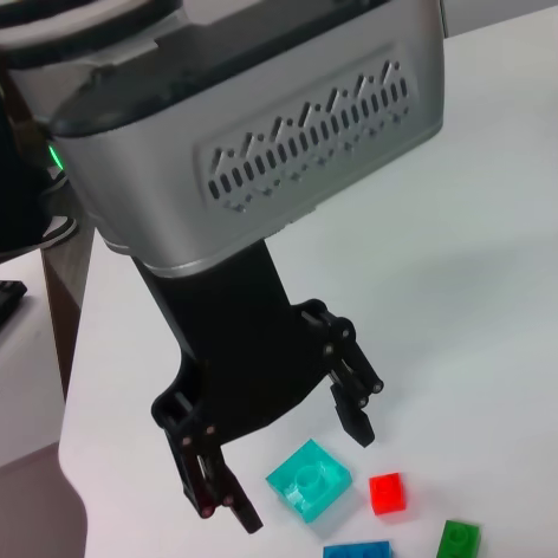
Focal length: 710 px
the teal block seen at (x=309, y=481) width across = 3.1 centimeters
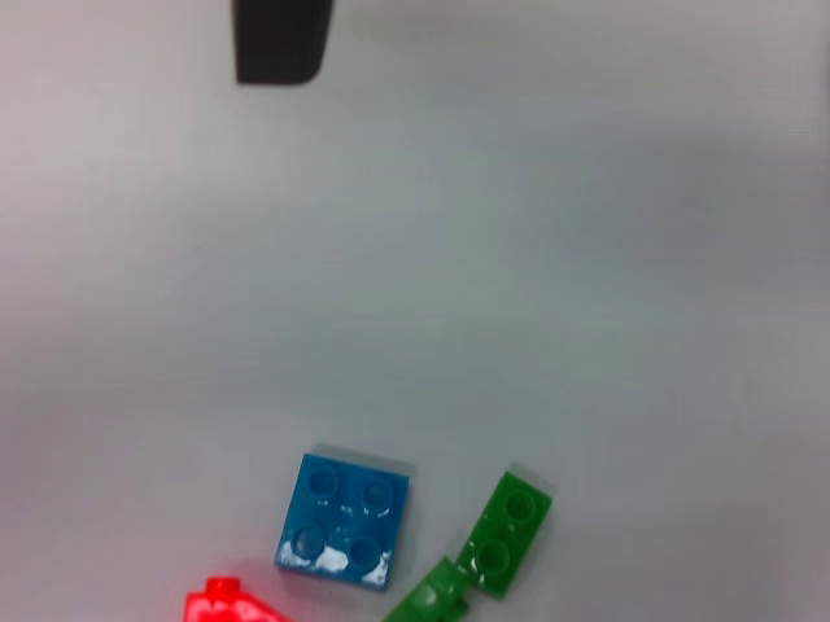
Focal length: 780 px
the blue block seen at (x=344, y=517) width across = 3.1 centimeters
